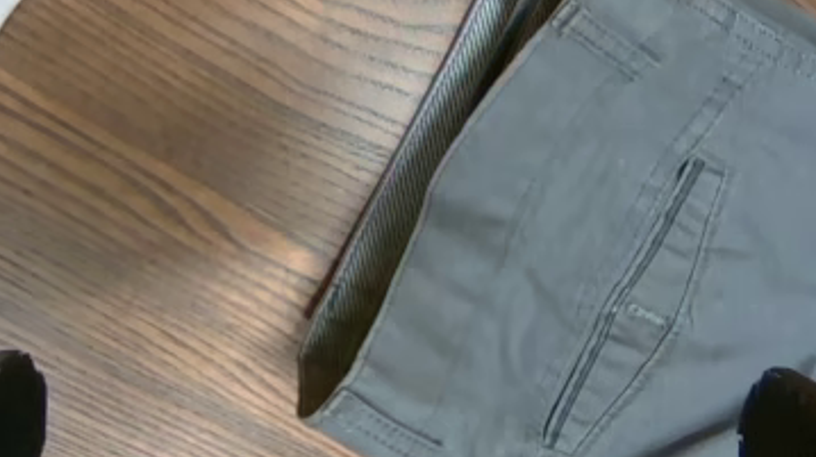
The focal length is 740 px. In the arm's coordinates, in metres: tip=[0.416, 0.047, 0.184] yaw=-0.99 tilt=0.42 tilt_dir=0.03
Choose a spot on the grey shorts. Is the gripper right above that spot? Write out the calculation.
Grey shorts: pixel (692, 203)
Spot straight below the gripper: (279, 172)
Gap right in the picture ≈ 0.177 m
Gap up in the picture ≈ -0.017 m
Picture right, in the arm's axes = (cos(yaw), sin(yaw)) = (cos(-0.99), sin(-0.99)) = (0.549, -0.836)
Picture up, in the arm's axes = (-sin(yaw), cos(yaw)) = (0.836, 0.549)
Move = gap right × picture right + gap up × picture up = 0.177 × (0.549, -0.836) + (-0.017) × (0.836, 0.549) = (0.083, -0.157) m
Target = tip + move = (0.416, 0.047) + (0.083, -0.157) = (0.499, -0.110) m
Length of the move = √(0.083² + (-0.157)²) = 0.178 m
Lined up (within 0.02 m)? 0.178 ≥ 0.02, so no
